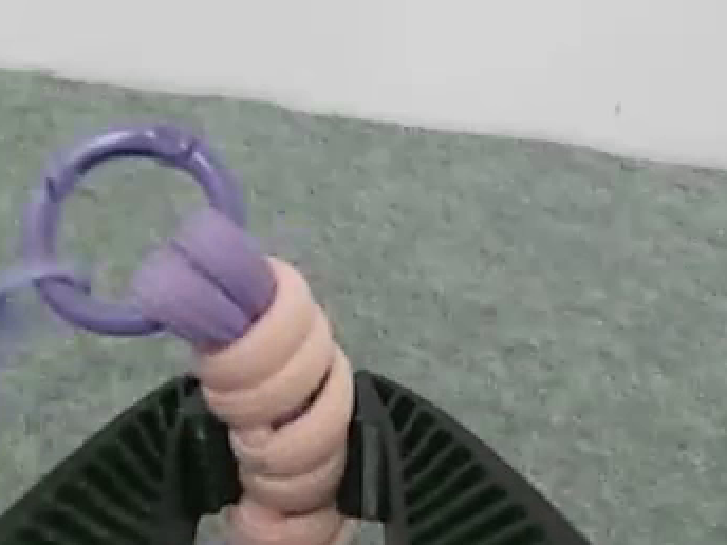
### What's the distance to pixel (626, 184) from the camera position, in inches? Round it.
Around 18 inches.

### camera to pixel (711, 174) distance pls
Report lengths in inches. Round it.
Around 20 inches.

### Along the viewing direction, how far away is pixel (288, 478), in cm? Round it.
Around 11 centimetres.

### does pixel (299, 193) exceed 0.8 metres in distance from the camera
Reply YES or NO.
NO.

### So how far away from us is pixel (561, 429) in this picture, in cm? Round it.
Around 32 centimetres.

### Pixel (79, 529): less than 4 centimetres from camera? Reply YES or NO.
NO.

